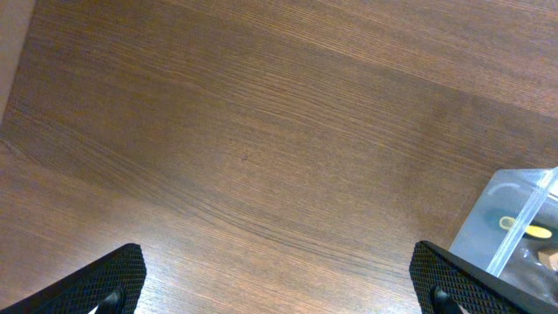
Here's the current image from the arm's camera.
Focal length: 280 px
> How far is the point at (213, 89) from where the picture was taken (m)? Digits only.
0.392
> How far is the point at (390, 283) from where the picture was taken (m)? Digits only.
0.375
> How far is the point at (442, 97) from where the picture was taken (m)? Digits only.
0.369
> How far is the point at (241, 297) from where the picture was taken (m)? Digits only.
0.390
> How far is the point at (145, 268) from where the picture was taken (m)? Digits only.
0.096
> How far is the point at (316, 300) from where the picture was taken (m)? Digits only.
0.383
